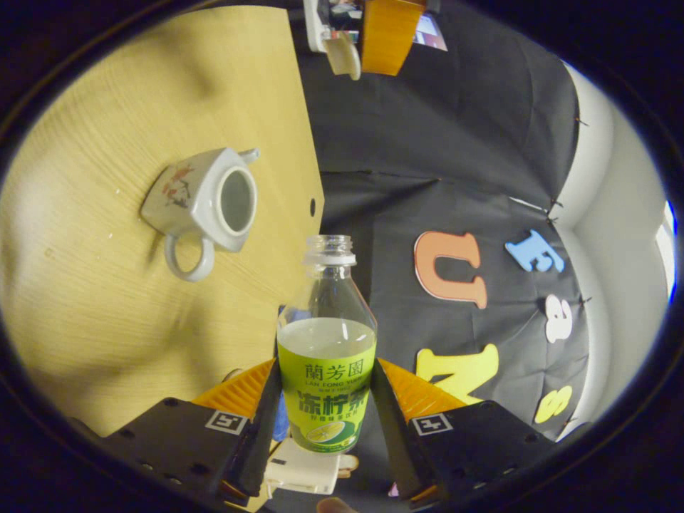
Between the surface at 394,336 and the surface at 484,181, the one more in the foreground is the surface at 394,336.
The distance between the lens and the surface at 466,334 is 61.9 cm.
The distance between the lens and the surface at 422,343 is 59.6 cm.
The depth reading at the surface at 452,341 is 60.3 cm.
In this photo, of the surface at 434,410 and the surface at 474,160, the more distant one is the surface at 474,160.
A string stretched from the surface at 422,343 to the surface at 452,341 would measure 10.7 cm.
